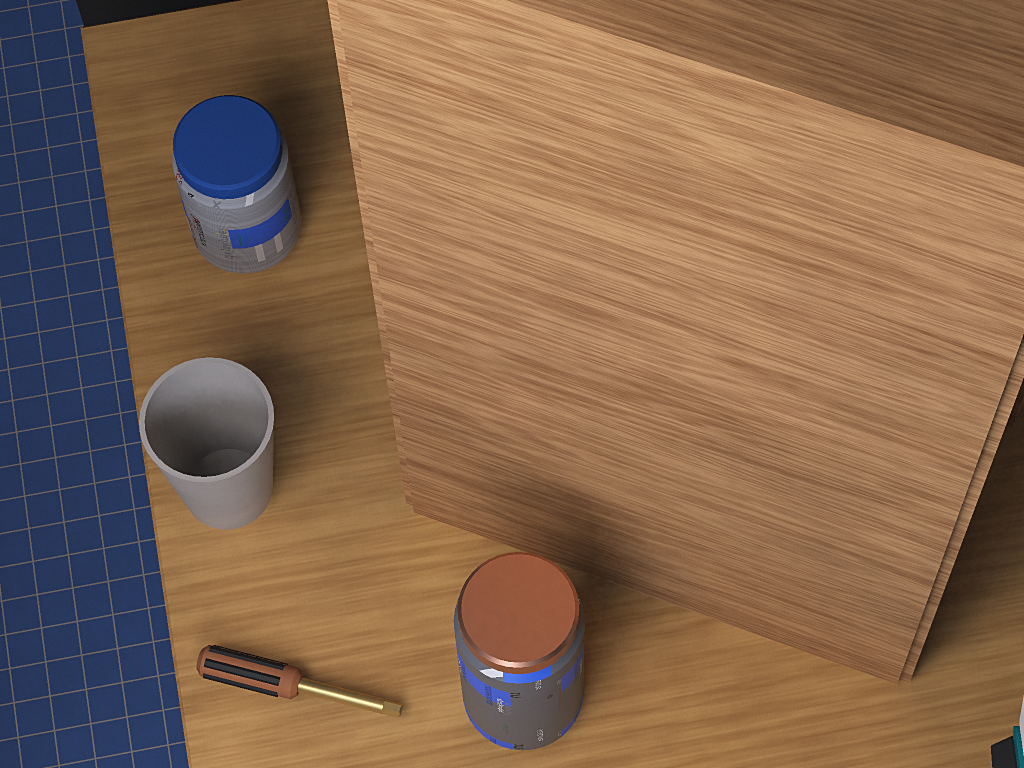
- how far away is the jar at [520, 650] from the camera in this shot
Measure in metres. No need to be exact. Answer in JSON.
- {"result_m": 1.4}
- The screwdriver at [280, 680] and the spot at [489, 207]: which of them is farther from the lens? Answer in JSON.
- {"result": "screwdriver at [280, 680]"}
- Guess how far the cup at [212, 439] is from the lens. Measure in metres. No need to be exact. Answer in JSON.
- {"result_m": 1.6}
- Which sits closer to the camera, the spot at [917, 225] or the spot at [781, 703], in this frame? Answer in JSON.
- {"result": "spot at [917, 225]"}
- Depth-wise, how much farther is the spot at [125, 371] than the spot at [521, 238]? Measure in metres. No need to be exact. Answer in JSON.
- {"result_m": 1.2}
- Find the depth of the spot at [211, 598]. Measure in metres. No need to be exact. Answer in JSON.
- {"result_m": 1.5}
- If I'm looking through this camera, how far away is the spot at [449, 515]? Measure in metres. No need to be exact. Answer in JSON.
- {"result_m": 1.5}
